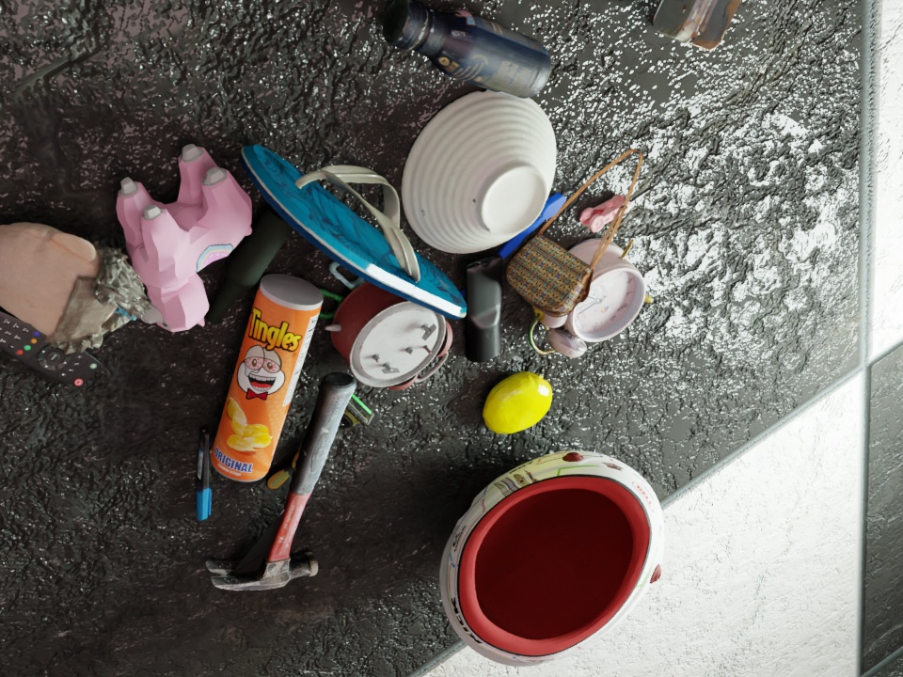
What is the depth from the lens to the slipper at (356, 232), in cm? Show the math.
Edges: (243, 163), (466, 303)
Actual span parallel to the image plane: about 24.2 cm
Apparent span = sqrt((466 - 243)^2 + (303 - 163)^2) = 263 px
Focal length: about 860 px
Depth = focal length * actual span / apparent span = 860 * 24.2 / 263 = 79.1 cm
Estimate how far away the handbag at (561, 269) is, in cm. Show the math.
Edges: (643, 156), (513, 289)
Actual span parallel to the image plane: about 19.9 cm
Apparent span = sqrt((643 - 513)^2 + (289 - 156)^2) = 186 px
Depth = focal length * actual span / apparent span = 860 * 19.9 / 186 = 92.0 cm
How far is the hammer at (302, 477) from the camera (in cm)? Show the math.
Edges: (353, 378), (218, 588)
Actual span parallel to the image plane: about 27.8 cm
Apparent span = sqrt((353 - 218)^2 + (588 - 378)^2) = 250 px
Depth = focal length * actual span / apparent span = 860 * 27.8 / 250 = 95.6 cm
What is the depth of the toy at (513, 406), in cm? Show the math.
Edges: (484, 402), (551, 402)
Actual span parallel to the image plane: about 8.3 cm
Apparent span = 551 - 484 = 67 px
Depth = focal length * actual span / apparent span = 860 * 8.3 / 67 = 106.5 cm
